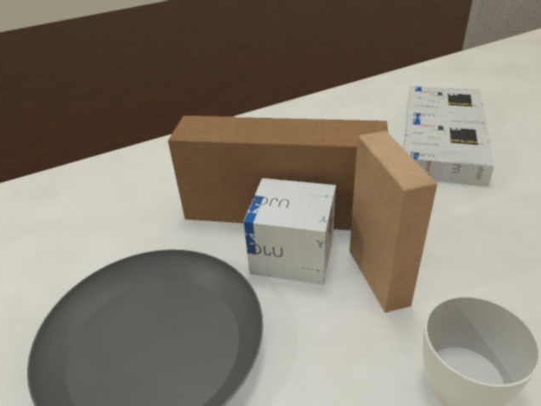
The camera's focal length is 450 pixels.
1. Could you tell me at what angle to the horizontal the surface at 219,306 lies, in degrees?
0
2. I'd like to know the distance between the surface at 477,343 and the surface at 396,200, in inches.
4.8
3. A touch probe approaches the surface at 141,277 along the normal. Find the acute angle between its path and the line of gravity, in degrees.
37
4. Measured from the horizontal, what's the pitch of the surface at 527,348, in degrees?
85
